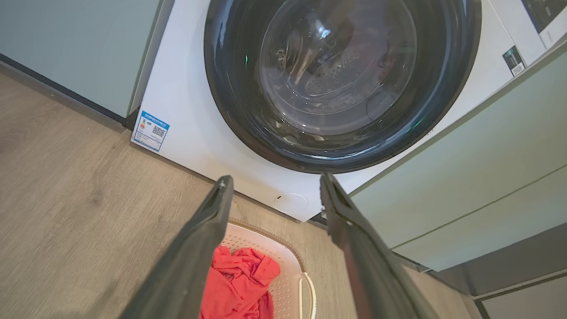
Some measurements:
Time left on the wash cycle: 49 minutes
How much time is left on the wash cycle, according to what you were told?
49 minutes

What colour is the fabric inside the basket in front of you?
Red

Now find how far pixel (118, 51) is from the basket at (283, 278).
23.9 inches

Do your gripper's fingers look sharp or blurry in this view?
They look rather blurry, being close to the camera.

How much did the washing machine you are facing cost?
Can't tell from the photo

